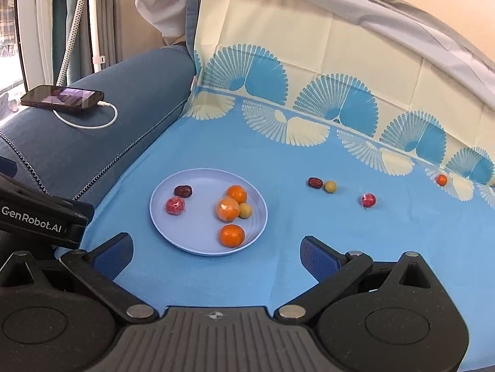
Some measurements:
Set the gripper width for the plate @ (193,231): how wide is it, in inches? I'd estimate 7.8 inches.
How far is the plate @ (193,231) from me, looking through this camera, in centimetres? Maybe 41.3 centimetres.
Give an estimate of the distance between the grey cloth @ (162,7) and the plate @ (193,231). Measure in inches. I get 28.5 inches.
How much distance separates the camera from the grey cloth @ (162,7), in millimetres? Roughly 707 millimetres.
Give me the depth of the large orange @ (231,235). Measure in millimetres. Around 384 millimetres.
